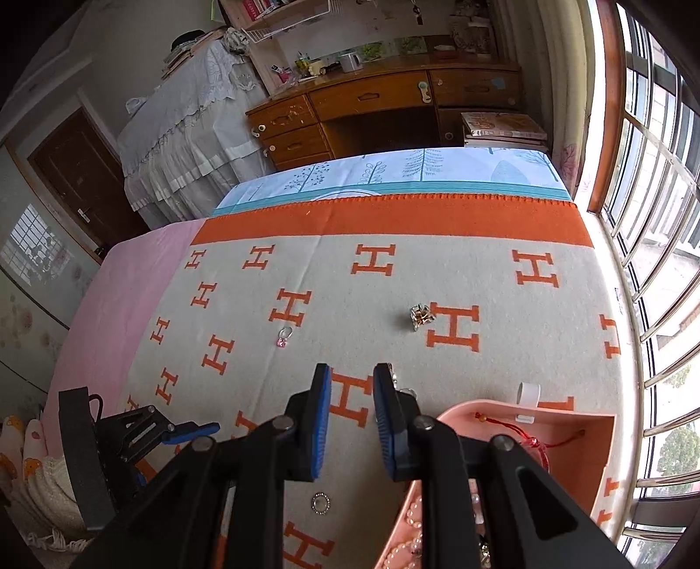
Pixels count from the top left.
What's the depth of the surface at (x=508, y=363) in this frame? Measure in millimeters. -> 188 mm.
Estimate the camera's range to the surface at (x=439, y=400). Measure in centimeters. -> 19 cm.
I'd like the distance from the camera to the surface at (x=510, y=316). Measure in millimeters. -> 207 mm.
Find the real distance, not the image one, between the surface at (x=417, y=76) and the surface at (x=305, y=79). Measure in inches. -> 27 in.
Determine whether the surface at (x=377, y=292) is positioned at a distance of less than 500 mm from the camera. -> Yes.
